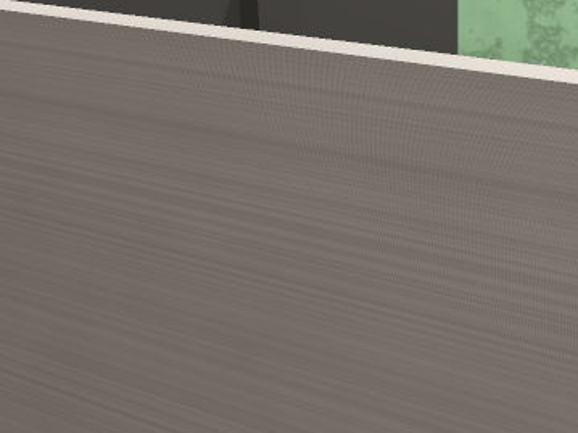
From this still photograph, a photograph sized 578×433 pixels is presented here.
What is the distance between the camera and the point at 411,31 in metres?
1.204

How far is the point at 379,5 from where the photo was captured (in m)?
1.157

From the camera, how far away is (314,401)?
53.0cm

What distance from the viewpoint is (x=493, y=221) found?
1.440 feet

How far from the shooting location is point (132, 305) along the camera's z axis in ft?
1.921
